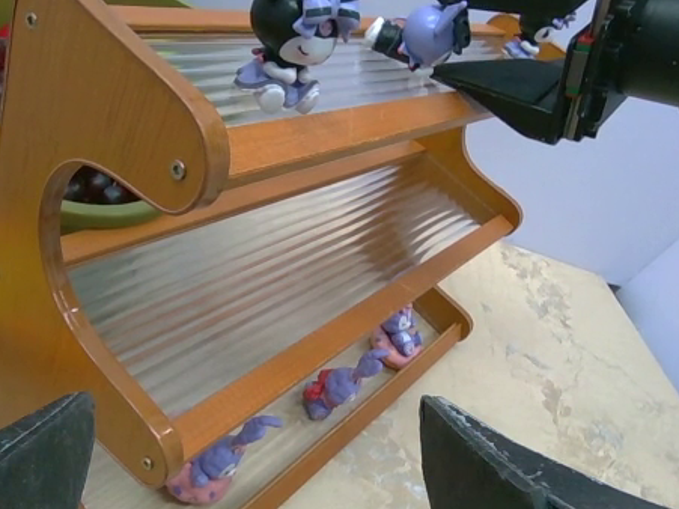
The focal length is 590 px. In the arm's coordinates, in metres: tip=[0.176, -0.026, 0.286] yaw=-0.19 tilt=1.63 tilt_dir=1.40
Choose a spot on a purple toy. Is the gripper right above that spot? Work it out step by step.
Purple toy: at (205, 479)
Where the gripper would land: below the picture
Offset right in the picture ≈ 0.056 m
Offset up in the picture ≈ 0.116 m
Picture right, in the arm's axes = (cos(yaw), sin(yaw)) = (cos(-0.19), sin(-0.19)) = (0.982, -0.189)
Picture up, in the arm's axes = (-sin(yaw), cos(yaw)) = (0.189, 0.982)
Move = offset right * picture right + offset up * picture up = 0.056 * (0.982, -0.189) + 0.116 * (0.189, 0.982) = (0.077, 0.103) m
Goal = tip + move = (0.176, -0.026) + (0.077, 0.103) = (0.253, 0.077) m
Length of the move = sqrt(0.077^2 + 0.103^2) = 0.129 m
Lined up (within 0.02 m)? 0.129 >= 0.02, so no
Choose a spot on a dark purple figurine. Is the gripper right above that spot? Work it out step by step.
Dark purple figurine: at (435, 32)
Where the gripper would land: below the picture
Offset right in the picture ≈ 0.086 m
Offset up in the picture ≈ 0.254 m
Picture right, in the arm's axes = (cos(yaw), sin(yaw)) = (cos(-0.19), sin(-0.19)) = (0.982, -0.189)
Picture up, in the arm's axes = (-sin(yaw), cos(yaw)) = (0.189, 0.982)
Move = offset right * picture right + offset up * picture up = 0.086 * (0.982, -0.189) + 0.254 * (0.189, 0.982) = (0.132, 0.233) m
Goal = tip + move = (0.176, -0.026) + (0.132, 0.233) = (0.308, 0.207) m
Length of the move = sqrt(0.132^2 + 0.233^2) = 0.268 m
Lined up (within 0.02 m)? 0.268 >= 0.02, so no
